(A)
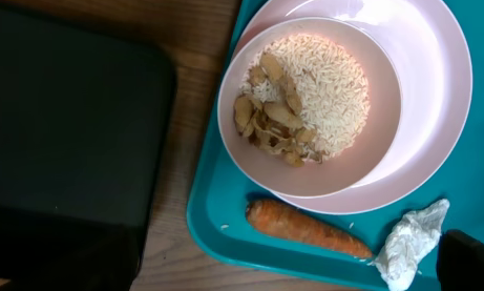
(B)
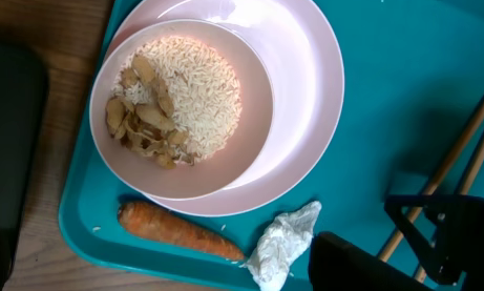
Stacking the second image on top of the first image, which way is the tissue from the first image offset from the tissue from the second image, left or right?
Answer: right
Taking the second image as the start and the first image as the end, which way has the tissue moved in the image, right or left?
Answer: right
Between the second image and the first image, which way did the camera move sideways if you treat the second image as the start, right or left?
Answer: left
